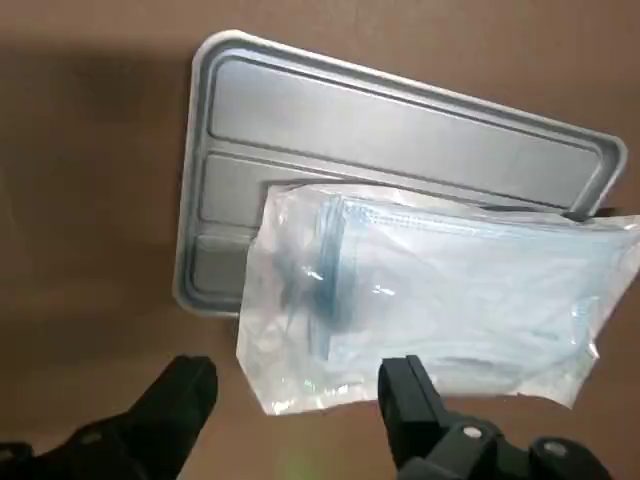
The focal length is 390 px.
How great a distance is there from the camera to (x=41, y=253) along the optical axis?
7.86 inches

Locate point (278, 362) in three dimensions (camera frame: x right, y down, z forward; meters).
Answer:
(-0.025, 0.067, 0.220)

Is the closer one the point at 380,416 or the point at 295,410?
the point at 295,410

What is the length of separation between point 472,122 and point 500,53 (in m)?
0.034

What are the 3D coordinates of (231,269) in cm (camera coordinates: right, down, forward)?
(-5.2, 1.4, 22.1)

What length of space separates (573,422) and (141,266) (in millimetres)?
408

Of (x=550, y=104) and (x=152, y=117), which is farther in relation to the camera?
(x=550, y=104)

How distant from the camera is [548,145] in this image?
0.216 m

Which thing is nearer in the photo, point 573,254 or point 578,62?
point 578,62

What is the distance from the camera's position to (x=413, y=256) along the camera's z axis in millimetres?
208

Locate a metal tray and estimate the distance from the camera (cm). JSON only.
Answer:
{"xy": [400, 120], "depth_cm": 19.5}

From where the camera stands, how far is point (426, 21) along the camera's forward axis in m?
0.176

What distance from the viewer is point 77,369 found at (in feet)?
0.787

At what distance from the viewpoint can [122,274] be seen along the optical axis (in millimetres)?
213

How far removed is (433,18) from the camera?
0.578 ft

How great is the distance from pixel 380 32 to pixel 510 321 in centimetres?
17.9

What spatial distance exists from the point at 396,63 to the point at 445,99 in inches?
1.25

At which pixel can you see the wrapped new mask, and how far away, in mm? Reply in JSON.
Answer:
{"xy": [431, 299], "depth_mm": 219}

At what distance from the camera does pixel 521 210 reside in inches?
9.20
